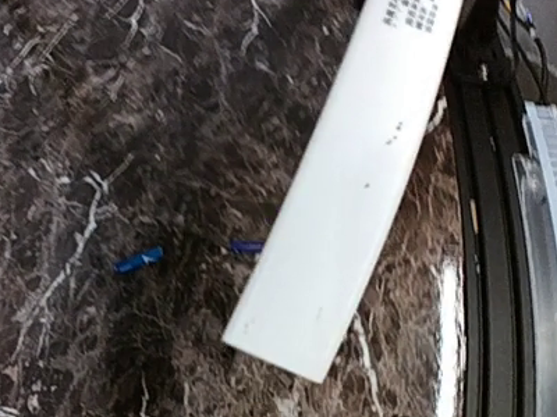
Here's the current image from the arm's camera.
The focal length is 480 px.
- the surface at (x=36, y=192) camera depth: 0.44 metres
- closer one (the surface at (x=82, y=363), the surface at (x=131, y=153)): The surface at (x=82, y=363)
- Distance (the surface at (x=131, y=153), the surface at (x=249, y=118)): 0.12 metres
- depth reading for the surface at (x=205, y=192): 0.43 metres
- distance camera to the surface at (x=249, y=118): 0.47 metres
